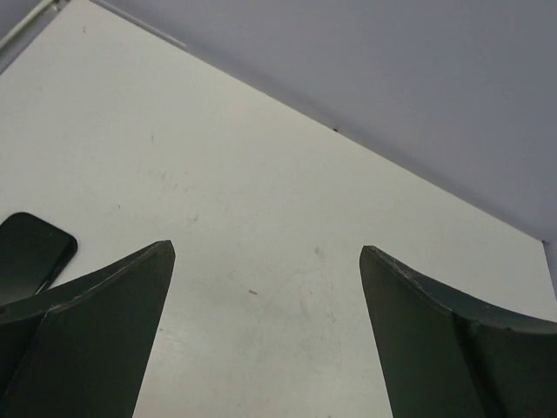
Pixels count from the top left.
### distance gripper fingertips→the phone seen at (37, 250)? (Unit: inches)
12.7 inches

